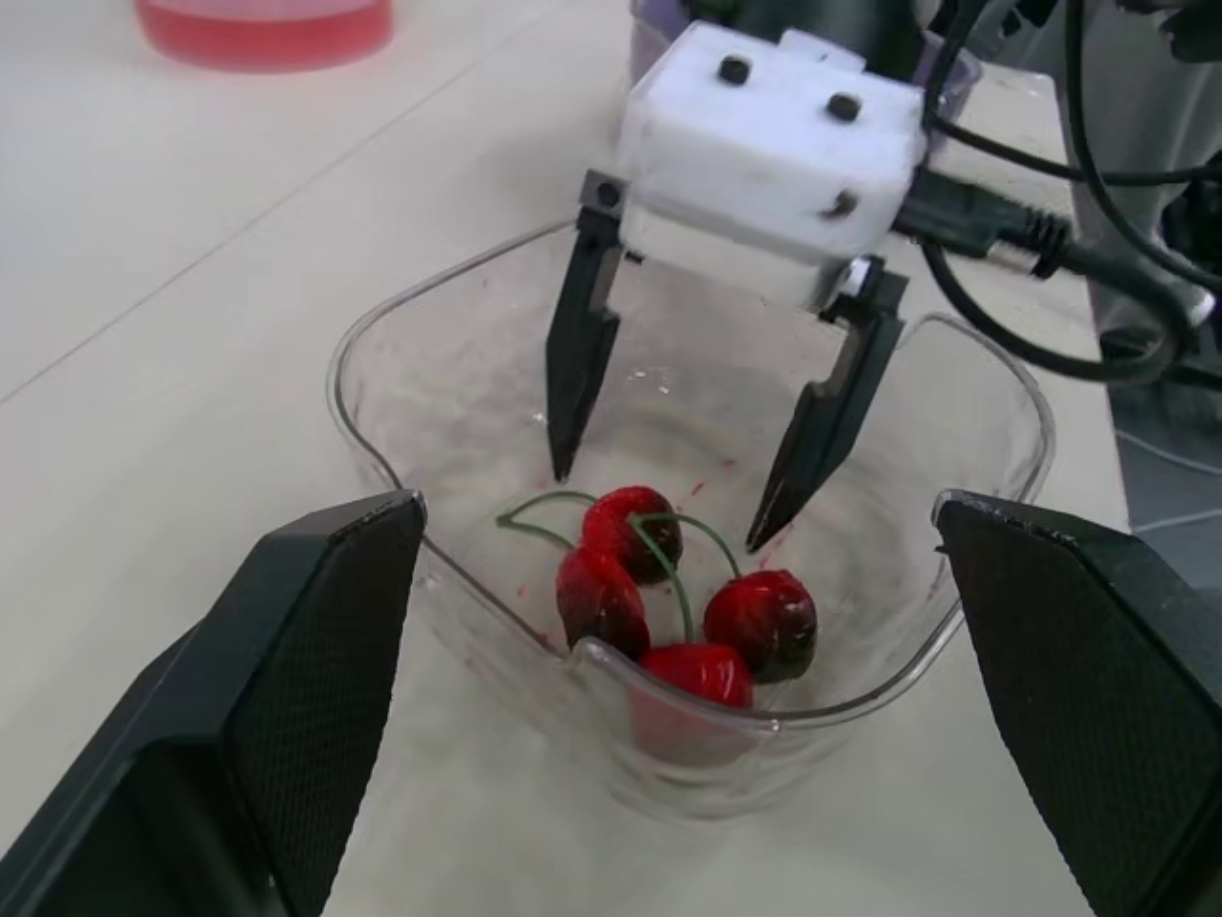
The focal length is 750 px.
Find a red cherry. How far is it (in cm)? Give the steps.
Position in the image: (760, 612)
Endpoints: (726, 585), (810, 659)
Size in pixels = sqrt((810 - 726)^2 + (659 - 585)^2) = 112 px
Physical size ≈ 2.9 cm
Distance from the camera = focal length * physical size / size in pixels = 750 * 2.9 / 112 = 19.4 cm
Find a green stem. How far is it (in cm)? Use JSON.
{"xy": [634, 520], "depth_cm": 21.7}
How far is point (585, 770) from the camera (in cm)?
18.6
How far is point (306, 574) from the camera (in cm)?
6.9
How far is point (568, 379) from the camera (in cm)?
21.9
